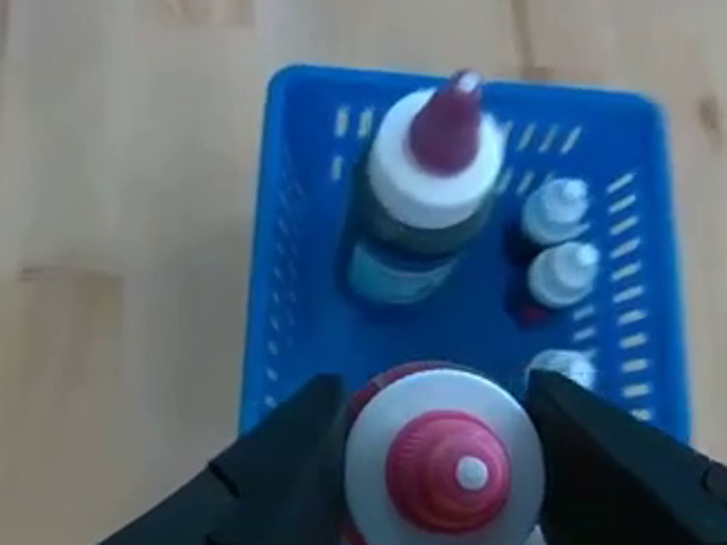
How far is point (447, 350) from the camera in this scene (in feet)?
0.792

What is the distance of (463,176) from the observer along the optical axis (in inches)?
6.04

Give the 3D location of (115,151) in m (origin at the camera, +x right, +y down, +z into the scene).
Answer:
(-0.084, -0.041, 0.253)

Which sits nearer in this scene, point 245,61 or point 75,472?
point 75,472

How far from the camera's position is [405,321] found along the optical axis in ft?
0.795

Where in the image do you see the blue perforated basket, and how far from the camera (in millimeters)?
(308, 272), 240 millimeters

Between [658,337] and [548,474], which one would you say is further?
[658,337]

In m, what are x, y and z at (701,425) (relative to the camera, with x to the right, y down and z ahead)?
(0.115, 0.052, 0.244)

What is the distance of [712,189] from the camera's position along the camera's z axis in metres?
0.269

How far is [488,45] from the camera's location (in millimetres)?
278

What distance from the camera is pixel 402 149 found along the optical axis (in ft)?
0.505

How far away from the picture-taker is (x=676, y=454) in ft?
0.252

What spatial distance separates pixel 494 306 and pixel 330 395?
6.21 inches

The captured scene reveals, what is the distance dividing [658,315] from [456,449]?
0.127m

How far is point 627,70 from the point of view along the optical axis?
11.05 inches

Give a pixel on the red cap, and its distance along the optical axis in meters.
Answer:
(436, 476), 0.088 meters

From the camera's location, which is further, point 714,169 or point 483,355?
point 714,169

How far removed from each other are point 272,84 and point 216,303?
7.7 centimetres

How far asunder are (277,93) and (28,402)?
123mm
